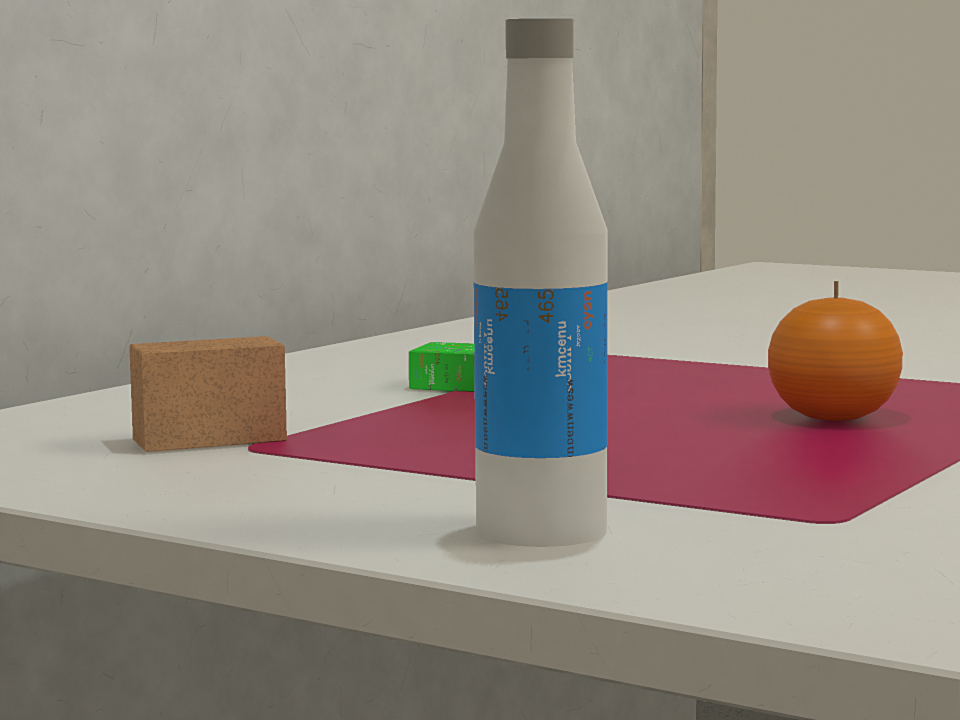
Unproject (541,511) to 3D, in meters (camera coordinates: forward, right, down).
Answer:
(0.840, 0.027, 0.067)

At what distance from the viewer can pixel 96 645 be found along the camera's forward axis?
54.86 inches

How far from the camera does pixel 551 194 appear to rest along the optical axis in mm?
826

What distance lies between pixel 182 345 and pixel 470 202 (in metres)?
0.713

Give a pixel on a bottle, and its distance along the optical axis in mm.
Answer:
(540, 312), 827 mm

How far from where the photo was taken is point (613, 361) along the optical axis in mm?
1371

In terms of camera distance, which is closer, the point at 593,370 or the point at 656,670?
the point at 656,670

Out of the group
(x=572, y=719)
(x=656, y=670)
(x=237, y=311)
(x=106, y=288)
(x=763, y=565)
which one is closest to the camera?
(x=656, y=670)

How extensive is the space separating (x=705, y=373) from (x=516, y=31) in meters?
0.527

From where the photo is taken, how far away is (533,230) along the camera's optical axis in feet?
2.700

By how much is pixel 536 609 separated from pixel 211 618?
78.3 cm

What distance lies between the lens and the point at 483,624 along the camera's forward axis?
773 millimetres

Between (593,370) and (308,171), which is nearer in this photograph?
(593,370)

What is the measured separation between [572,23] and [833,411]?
36.6 centimetres

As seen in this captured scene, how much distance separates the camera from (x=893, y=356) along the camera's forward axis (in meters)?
1.105

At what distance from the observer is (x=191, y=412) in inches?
41.77

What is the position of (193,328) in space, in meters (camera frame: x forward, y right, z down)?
(1.454, -0.219, -0.024)

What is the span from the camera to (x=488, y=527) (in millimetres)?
854
